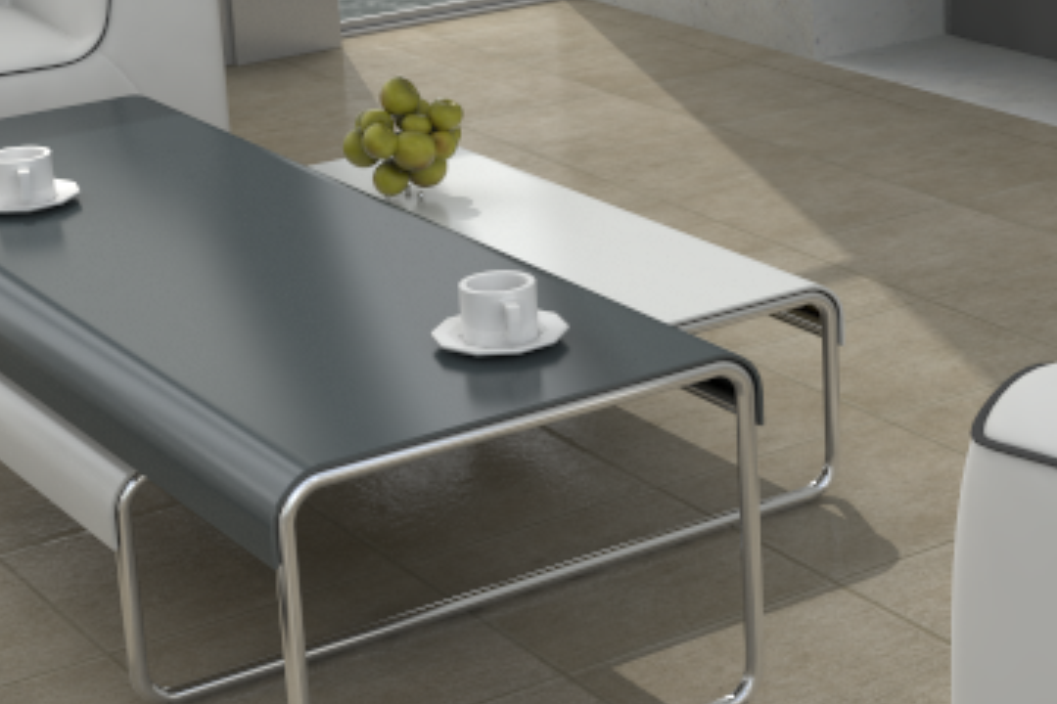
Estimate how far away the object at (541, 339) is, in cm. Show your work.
Endpoints: (433, 341), (568, 328)
Actual size ≈ 13.3 cm
Size in the image = √((568 - 433)² + (341 - 328)²) = 136 px
Focal length ≈ 2600 px
Distance from the camera = focal length × actual size / size in the image = 2600 × 13.3 / 136 = 254.3 cm
